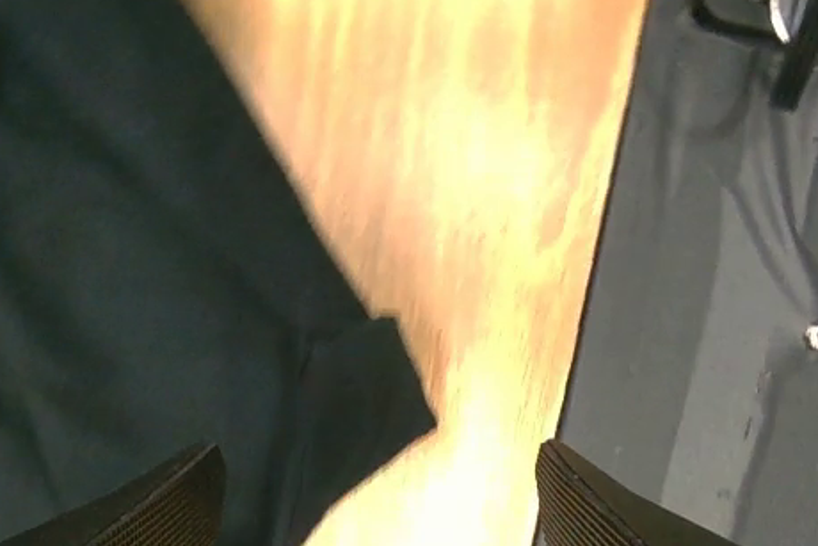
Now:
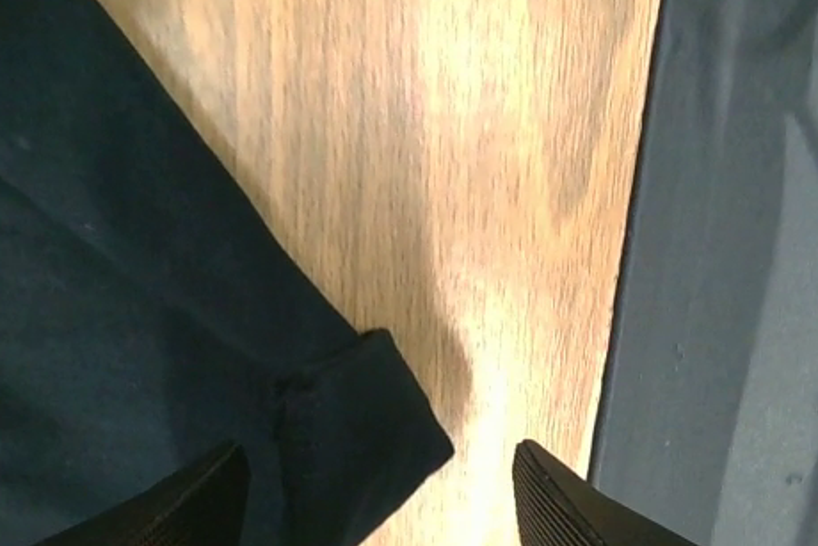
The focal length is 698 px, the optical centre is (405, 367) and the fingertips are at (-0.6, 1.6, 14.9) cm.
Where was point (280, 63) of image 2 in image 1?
[333, 104]
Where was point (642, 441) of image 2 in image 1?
[597, 446]
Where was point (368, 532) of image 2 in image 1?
[359, 480]
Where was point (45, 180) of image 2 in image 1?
[146, 163]
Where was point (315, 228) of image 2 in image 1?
[345, 234]
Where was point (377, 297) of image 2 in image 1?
[388, 295]
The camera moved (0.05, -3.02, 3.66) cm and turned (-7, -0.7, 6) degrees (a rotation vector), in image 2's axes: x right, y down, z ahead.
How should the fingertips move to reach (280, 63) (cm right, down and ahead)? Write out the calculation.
Same point in image 1: (333, 104)
Lens distortion: small
Without the rotation = (333, 104) rotated by (7, 0.7, -6) degrees = (305, 11)
Parallax in y = 11 - 63 = -52 px
Pixels from centre = 11 - 367 = -356 px
Depth = (focal length * move down - pixels from centre * move ahead) / parallax = (698 * (-3.02) - (-356) * 3.66) / (-52) = (-2107.96 - (-1302.96)) / (-52) = -805 / (-52) = 15.5 cm
Right of the camera = (x - centre x) * depth / focal length = (280 - 405) * 15.5 / 698 = -2.8 cm
Down from the camera = (y - centre y) * depth / focal length = (63 - 367) * 15.5 / 698 = -6.8 cm
From the fingertips = (right, down, depth) - fingertips = (-2.8, -6.8, 15.5) - (-0.6, 1.6, 14.9) = (-2.2, -8.4, 0.6) cm
Between the fingers? no
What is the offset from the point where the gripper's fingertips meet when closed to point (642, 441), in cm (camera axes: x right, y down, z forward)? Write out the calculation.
Same point in image 1: (597, 446)
Lens distortion: small
Without the rotation = (597, 446) rotated by (7, 0.7, -6) degrees = (608, 340)
Parallax in y = 340 - 441 = -101 px
Pixels from centre = 340 - 367 = -27 px
Depth = (focal length * move down - pixels from centre * move ahead) / parallax = (698 * (-3.02) - (-27) * 3.66) / (-101) = (-2107.96 - (-98.82)) / (-101) = -2009.14 / (-101) = 19.9 cm
Right of the camera = (x - centre x) * depth / focal length = (642 - 405) * 19.9 / 698 = 6.8 cm
Down from the camera = (y - centre y) * depth / focal length = (441 - 367) * 19.9 / 698 = 2.1 cm
From the fingertips = (right, down, depth) - fingertips = (6.8, 2.1, 19.9) - (-0.6, 1.6, 14.9) = (7.4, 0.5, 5.0) cm
Between the fingers? no
